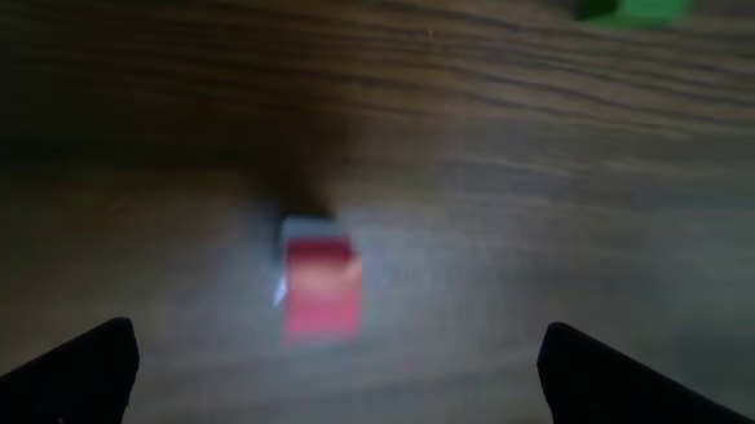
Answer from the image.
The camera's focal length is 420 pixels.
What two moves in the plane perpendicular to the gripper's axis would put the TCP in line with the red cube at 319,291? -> Left: 0.7 centimeters and down: 2.0 centimeters.
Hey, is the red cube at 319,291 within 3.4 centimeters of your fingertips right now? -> No.
